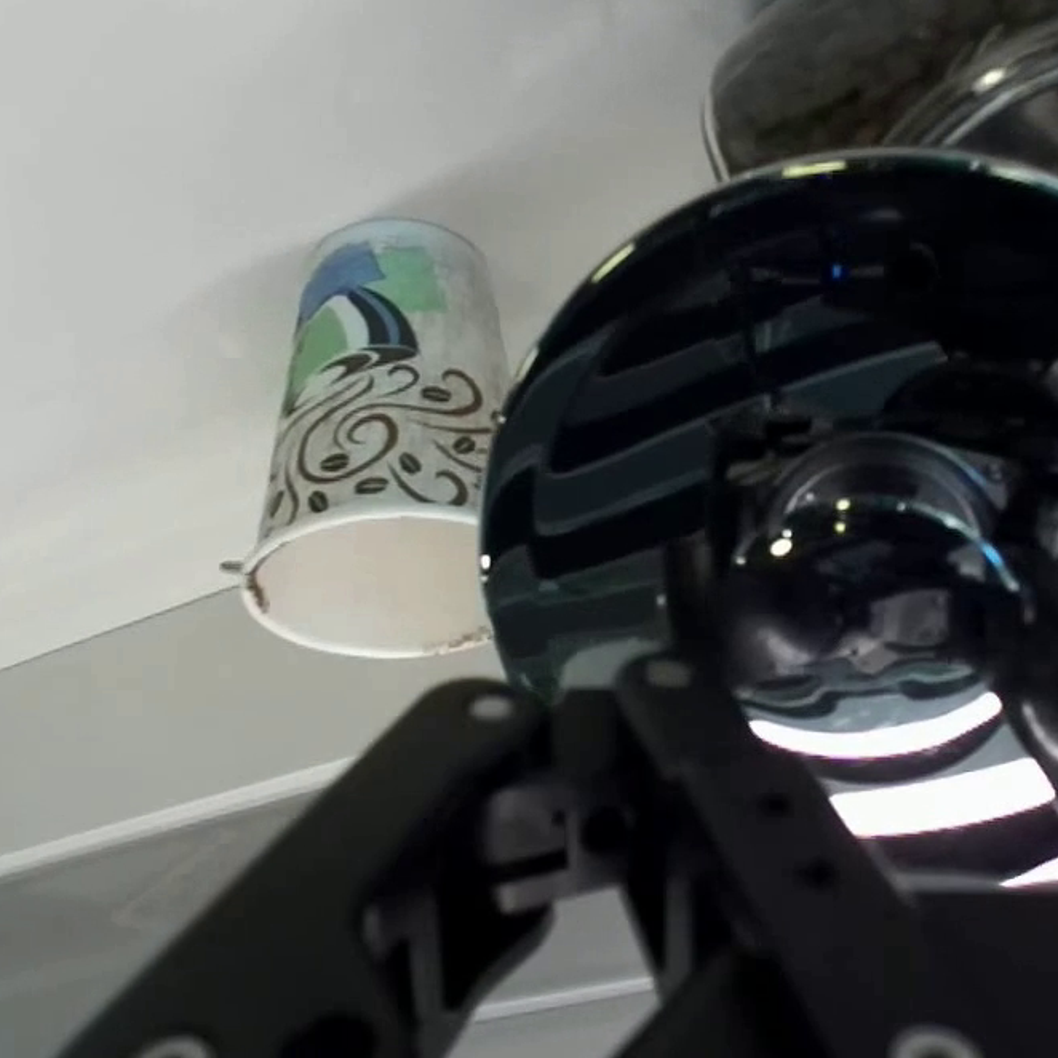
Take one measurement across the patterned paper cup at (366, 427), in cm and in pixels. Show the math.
Physical span ≈ 13.3 cm
Endpoints: (353, 655), (378, 219)
Span in the image = √((378 − 353)² + (655 − 219)²) = 437 px
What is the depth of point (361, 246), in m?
0.356
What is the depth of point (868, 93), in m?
0.237
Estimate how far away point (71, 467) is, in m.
0.454
